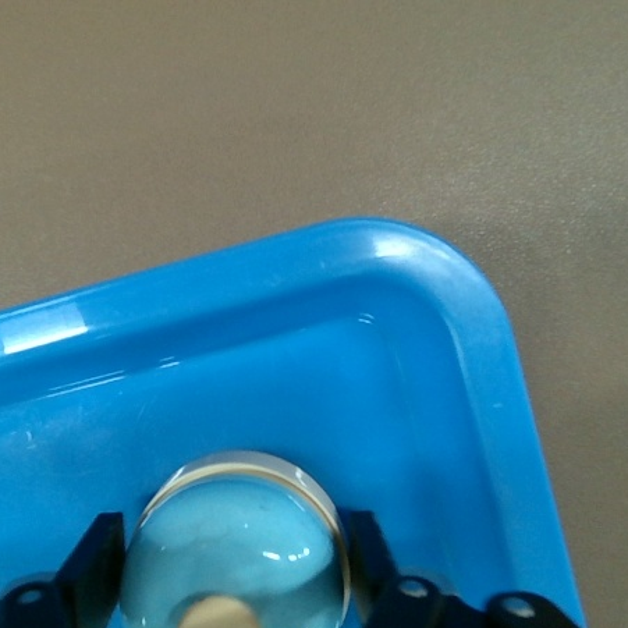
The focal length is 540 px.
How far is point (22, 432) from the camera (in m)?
0.17
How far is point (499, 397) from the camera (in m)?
0.13
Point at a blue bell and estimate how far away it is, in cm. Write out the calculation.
Position in the image: (240, 550)
Endpoints: (126, 559), (348, 559)
Span in the image = 348 - 126 = 222 px
Physical span ≈ 5.7 cm
Depth = focal length × physical span / span in the image = 540 × 5.7 / 222 = 13.9 cm
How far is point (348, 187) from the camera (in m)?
0.16
